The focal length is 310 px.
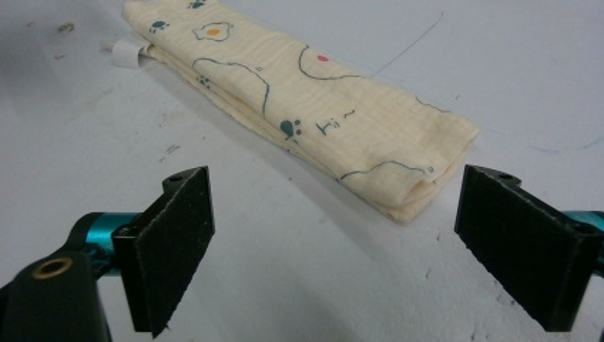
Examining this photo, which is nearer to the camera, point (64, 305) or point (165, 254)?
point (64, 305)

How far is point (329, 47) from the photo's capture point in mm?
243

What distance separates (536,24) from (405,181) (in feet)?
0.647

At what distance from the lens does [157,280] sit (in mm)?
69

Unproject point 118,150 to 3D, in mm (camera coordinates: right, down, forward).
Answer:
(-121, -13, 205)

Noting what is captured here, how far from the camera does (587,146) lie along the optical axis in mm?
165

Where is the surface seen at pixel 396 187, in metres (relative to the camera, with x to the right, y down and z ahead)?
(0.042, 0.007, 0.136)

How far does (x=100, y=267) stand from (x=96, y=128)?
0.193m

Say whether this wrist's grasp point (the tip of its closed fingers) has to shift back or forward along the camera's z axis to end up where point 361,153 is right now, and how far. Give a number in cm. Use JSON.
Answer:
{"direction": "forward", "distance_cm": 4.0}

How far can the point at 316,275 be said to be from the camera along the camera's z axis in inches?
5.58

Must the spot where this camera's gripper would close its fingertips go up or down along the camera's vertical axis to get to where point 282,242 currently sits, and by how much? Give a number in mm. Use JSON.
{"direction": "down", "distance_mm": 29}

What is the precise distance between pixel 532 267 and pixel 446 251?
7.1 cm

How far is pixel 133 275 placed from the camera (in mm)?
64

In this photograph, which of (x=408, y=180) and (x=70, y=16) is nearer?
(x=408, y=180)

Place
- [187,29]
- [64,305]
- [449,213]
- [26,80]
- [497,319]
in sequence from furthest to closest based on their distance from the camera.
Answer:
1. [26,80]
2. [187,29]
3. [449,213]
4. [497,319]
5. [64,305]

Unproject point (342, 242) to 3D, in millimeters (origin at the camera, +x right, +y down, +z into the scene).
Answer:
(20, 35, 150)

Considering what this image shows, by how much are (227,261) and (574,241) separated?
0.430 ft

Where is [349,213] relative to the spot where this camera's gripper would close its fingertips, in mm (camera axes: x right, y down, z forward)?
(16, 15, 46)

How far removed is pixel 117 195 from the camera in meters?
0.183

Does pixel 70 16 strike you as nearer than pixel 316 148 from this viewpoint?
No

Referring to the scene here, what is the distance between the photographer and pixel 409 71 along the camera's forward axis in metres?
0.216

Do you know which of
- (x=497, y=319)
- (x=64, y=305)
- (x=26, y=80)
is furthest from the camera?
(x=26, y=80)

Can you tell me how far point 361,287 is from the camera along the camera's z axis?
0.137 m

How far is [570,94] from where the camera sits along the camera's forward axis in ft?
0.613

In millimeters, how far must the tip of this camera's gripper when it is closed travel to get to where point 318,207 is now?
52

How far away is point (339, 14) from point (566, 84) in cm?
17.4

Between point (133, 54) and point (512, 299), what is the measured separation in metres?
0.300
